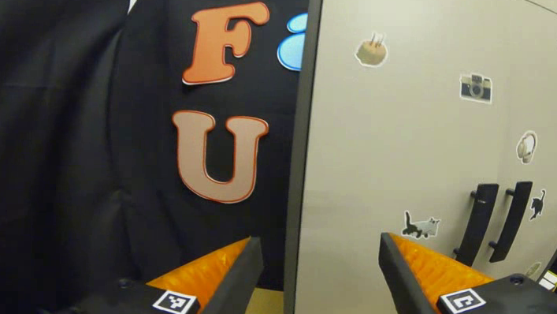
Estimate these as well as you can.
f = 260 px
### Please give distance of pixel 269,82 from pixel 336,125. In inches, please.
about 19.7 inches

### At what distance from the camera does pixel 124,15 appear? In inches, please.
about 29.2 inches

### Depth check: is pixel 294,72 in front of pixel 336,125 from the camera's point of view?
no

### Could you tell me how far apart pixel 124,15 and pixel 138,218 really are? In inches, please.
about 35.7 inches

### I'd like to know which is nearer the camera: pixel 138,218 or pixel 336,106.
pixel 336,106

